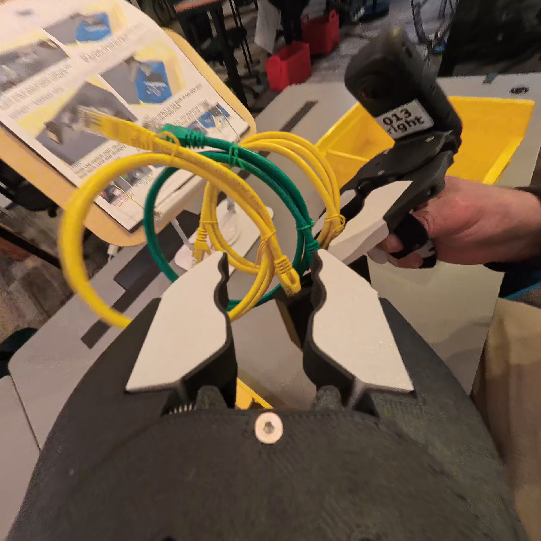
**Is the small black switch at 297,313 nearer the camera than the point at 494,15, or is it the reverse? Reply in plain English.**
The small black switch at 297,313 is closest.

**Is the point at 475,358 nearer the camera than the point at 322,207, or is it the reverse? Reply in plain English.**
The point at 475,358 is closest.

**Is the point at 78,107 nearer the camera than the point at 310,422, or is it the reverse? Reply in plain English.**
The point at 310,422 is closest.

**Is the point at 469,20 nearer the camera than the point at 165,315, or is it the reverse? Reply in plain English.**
The point at 165,315 is closest.

